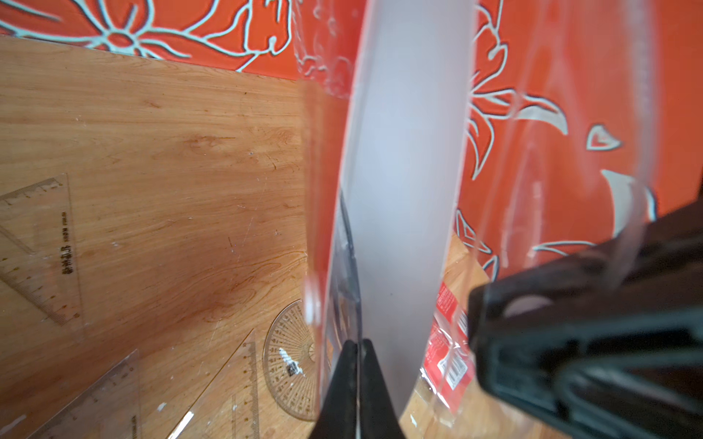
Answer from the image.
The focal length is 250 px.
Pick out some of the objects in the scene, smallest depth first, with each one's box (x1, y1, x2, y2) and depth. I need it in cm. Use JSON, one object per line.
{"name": "clear plastic ruler", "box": [28, 350, 141, 439], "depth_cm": 15.8}
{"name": "clear plastic ruler", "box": [168, 330, 260, 439], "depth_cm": 18.6}

